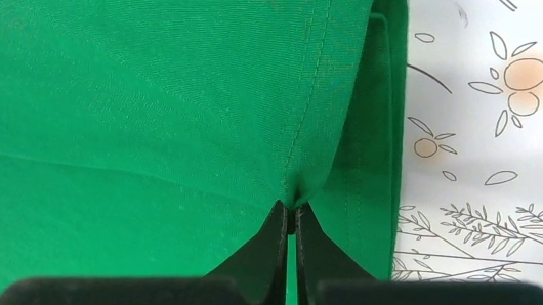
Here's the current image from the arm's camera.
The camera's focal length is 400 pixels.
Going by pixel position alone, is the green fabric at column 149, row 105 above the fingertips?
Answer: Yes.
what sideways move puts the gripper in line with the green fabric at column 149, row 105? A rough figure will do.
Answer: 7 centimetres left or so.
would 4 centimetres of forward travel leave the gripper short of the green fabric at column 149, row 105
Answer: Yes.
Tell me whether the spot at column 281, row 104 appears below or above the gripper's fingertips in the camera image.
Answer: The spot at column 281, row 104 appears above the gripper's fingertips in the camera image.
